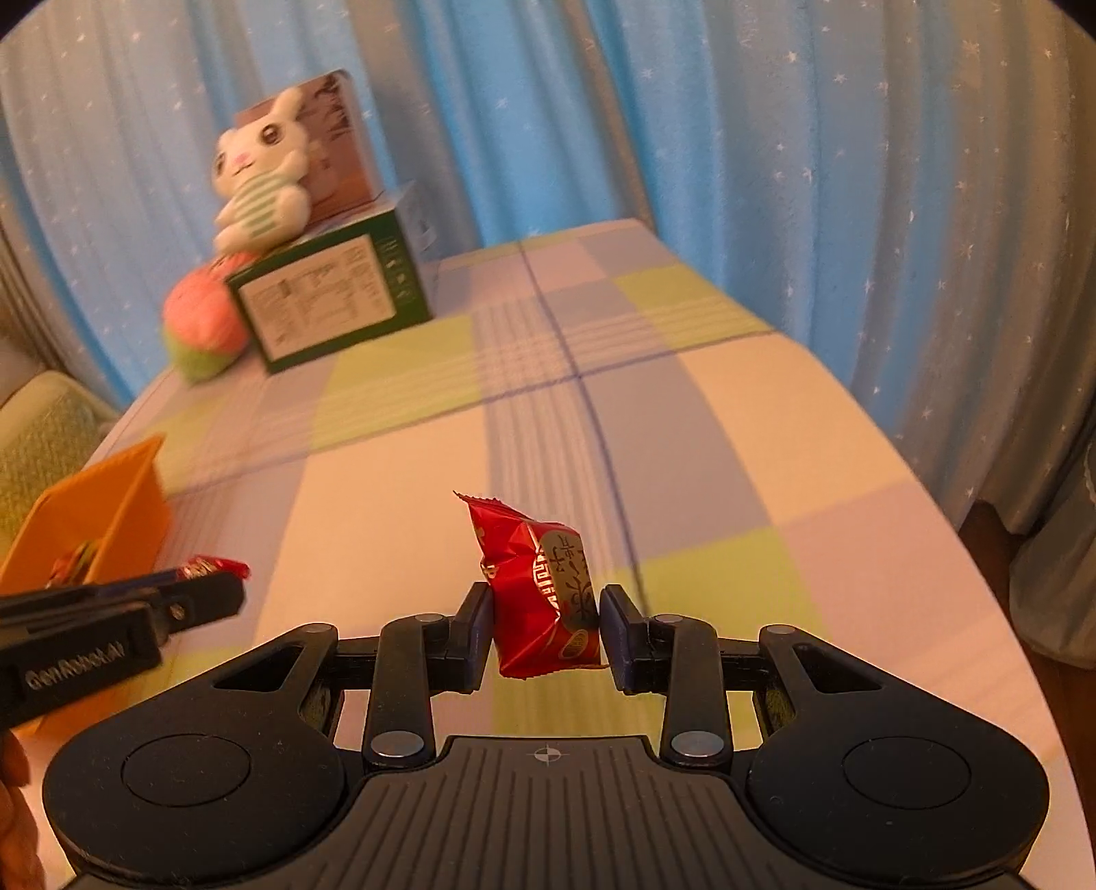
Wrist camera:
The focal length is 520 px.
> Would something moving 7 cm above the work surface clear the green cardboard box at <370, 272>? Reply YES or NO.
NO.
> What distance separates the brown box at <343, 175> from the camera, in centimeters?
50.8
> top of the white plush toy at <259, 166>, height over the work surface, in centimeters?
27.0
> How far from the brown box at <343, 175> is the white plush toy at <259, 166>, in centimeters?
12.2
